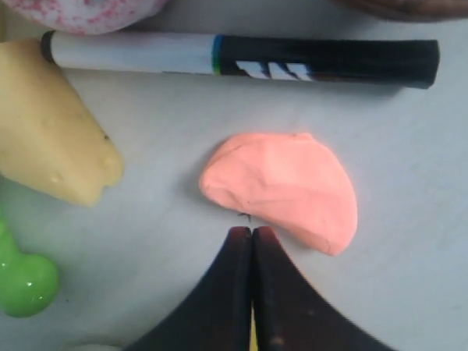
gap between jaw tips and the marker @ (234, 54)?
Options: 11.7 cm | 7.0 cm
7.0 cm
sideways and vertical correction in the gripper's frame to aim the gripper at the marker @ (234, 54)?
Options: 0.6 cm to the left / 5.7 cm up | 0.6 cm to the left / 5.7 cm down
0.6 cm to the left / 5.7 cm up
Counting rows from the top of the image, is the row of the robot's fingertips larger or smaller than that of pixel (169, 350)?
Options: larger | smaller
smaller
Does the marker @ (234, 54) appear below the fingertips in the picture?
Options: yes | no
no
